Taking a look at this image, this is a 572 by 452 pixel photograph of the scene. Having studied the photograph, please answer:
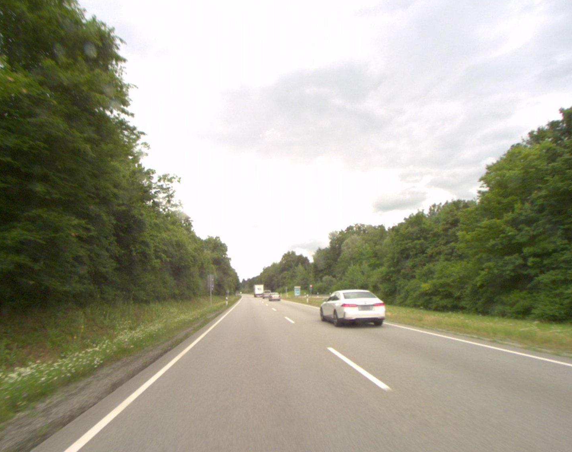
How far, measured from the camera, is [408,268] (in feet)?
142

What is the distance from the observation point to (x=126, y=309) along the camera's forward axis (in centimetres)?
1922

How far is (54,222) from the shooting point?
8550 millimetres

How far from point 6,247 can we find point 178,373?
203 inches

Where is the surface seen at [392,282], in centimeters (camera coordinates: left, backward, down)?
(-1285, -4609, 725)

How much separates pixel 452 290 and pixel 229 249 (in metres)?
55.0

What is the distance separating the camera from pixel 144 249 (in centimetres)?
1815

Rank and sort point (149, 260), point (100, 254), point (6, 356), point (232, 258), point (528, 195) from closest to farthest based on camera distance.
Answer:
point (6, 356) < point (100, 254) < point (149, 260) < point (528, 195) < point (232, 258)

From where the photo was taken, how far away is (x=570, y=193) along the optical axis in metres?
22.1

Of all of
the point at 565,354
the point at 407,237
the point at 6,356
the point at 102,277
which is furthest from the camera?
the point at 407,237

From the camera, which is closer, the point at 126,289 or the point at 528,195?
the point at 126,289

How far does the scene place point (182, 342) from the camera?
11.5 meters

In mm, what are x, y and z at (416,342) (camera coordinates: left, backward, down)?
(-3833, -10858, 3514)

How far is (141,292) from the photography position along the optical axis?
22.8m

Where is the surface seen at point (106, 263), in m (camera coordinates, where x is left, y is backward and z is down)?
(8.73, -16.70, 1.75)

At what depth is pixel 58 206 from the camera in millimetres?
10409

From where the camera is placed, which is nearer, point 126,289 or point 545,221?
point 126,289

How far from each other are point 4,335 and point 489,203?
28.7 m

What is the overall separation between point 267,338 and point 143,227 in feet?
35.8

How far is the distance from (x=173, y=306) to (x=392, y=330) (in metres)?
21.1

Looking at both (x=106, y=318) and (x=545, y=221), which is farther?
(x=545, y=221)

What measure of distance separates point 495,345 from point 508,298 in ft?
51.1

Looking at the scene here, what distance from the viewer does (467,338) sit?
39.0ft
